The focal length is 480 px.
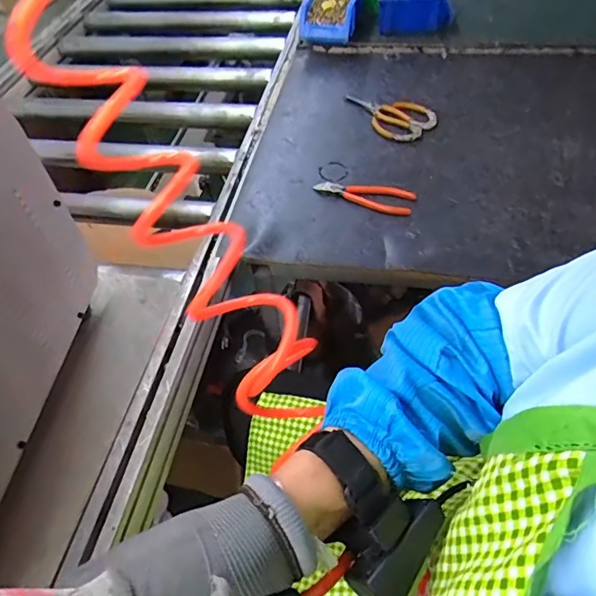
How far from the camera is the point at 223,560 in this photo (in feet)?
0.79

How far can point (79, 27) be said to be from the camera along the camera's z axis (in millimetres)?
1288

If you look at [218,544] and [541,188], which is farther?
[541,188]

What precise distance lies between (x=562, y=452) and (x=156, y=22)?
154.5cm

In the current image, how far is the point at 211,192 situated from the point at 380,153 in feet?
1.75

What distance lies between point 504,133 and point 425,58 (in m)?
0.29

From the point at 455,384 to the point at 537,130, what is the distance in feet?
2.19

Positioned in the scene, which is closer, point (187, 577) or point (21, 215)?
point (187, 577)

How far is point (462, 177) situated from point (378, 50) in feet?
1.40

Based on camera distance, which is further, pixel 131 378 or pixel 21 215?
pixel 131 378

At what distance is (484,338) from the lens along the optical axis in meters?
0.35

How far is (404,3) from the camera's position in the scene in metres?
1.00

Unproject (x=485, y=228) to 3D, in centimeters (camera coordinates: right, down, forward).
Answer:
(26.6, -9.8, 68.7)

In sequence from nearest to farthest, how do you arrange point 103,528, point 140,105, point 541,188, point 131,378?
point 103,528
point 131,378
point 541,188
point 140,105

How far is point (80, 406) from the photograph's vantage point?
55.3cm

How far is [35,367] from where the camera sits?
1.721ft

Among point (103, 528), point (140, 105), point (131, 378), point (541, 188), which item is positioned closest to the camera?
point (103, 528)

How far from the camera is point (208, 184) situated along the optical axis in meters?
1.19

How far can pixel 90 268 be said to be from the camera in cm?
64.0

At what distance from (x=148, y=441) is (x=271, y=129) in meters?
0.58

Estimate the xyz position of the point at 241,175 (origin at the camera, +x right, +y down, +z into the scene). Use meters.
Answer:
(-0.094, -0.205, 0.810)

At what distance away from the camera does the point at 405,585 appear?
0.29 m

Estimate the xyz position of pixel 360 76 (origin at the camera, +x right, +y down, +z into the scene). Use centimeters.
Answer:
(12.1, -43.2, 94.4)
